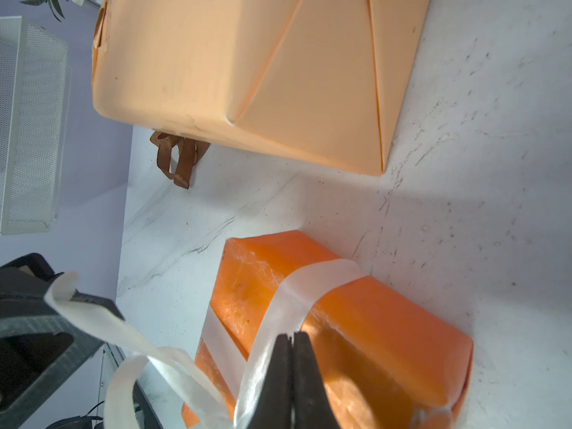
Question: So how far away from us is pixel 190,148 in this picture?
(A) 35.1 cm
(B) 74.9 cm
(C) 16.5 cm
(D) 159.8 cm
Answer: A

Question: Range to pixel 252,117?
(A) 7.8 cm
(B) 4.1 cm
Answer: A

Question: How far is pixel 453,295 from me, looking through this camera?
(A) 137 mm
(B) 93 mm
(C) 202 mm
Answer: A

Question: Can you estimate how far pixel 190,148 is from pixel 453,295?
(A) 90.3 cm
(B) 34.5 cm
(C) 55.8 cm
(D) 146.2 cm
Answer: B

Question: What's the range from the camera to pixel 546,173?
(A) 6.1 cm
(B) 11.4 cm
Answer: B

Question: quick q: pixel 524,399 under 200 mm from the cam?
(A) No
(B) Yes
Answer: B

